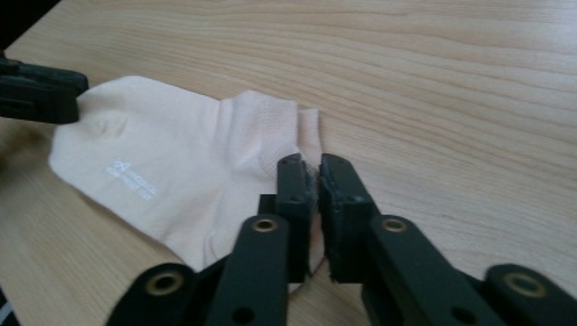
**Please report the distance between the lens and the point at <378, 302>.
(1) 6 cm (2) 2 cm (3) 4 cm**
1

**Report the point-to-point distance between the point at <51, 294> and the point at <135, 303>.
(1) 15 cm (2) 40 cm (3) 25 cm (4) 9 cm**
1

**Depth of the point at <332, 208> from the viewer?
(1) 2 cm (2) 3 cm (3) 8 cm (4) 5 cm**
3

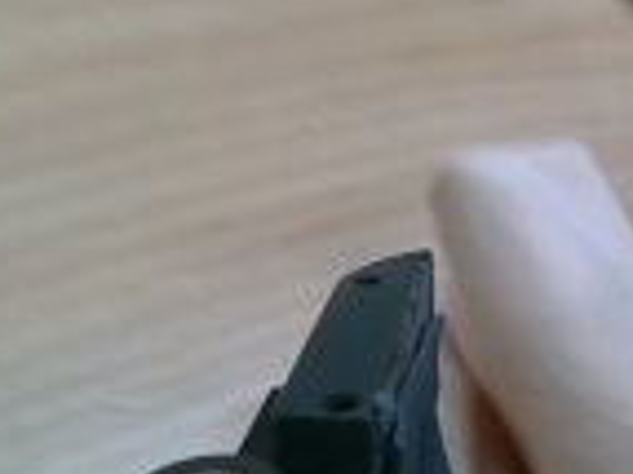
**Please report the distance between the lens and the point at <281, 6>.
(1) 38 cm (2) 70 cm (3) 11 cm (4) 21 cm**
4

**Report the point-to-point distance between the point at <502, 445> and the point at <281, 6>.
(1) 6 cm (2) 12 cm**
2

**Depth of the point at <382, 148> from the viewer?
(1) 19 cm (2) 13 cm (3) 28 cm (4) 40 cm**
1

